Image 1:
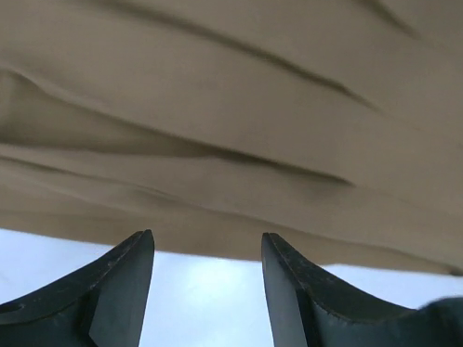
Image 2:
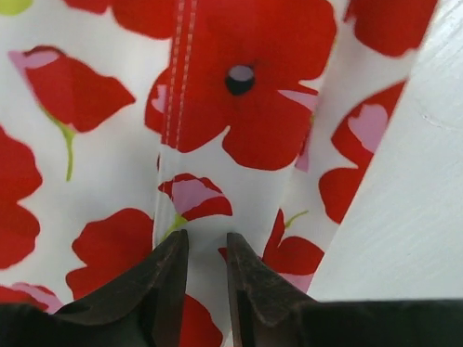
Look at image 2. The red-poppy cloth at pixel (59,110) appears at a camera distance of 0.13m.
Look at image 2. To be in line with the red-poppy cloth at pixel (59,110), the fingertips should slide 0.05m left.
